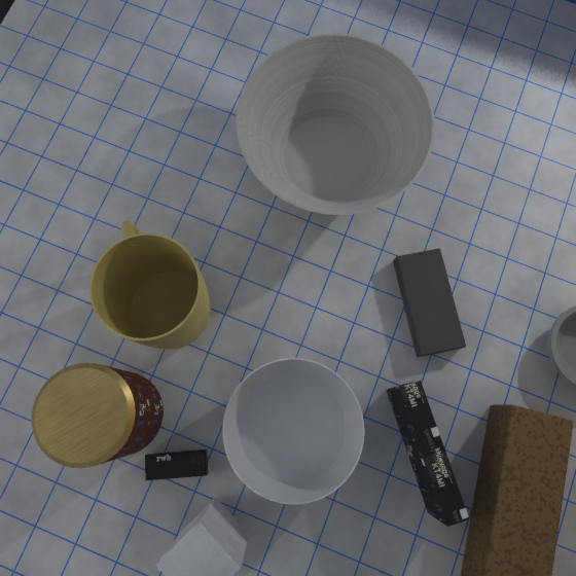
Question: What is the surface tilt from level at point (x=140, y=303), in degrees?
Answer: approx. 0°

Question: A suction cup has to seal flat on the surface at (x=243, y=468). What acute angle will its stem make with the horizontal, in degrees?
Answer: approx. 11°

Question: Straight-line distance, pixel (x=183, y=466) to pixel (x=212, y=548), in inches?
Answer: approx. 4 inches

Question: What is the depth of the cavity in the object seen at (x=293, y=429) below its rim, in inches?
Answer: approx. 2 inches

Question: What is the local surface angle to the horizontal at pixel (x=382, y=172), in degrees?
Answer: approx. 60°

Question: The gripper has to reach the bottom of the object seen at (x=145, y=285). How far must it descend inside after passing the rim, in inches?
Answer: approx. 4 inches

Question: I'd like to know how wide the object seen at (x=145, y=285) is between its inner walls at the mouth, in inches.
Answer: approx. 3 inches

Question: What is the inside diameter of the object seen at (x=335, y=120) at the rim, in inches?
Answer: approx. 7 inches

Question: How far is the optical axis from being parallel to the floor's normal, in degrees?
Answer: approx. 12°

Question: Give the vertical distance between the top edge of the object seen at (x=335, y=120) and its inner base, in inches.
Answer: approx. 3 inches

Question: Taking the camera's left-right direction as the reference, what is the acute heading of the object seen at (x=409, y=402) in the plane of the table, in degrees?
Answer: approx. 73°

